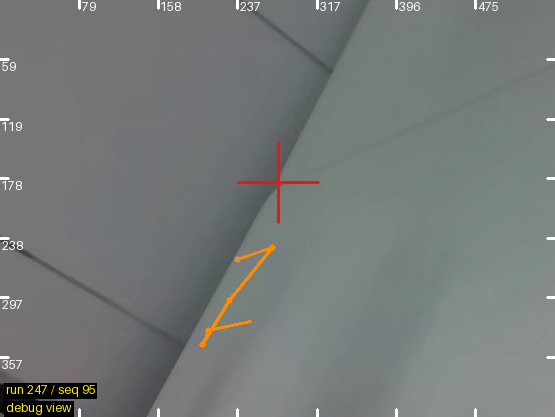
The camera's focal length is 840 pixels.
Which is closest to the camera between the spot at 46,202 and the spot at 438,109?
spot at 438,109
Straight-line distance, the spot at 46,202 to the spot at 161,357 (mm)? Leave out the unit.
226
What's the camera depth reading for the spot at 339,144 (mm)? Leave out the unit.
946
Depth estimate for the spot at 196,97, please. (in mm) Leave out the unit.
1099
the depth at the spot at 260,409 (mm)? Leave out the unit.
701
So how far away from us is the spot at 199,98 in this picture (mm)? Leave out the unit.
1101
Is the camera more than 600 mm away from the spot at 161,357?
yes
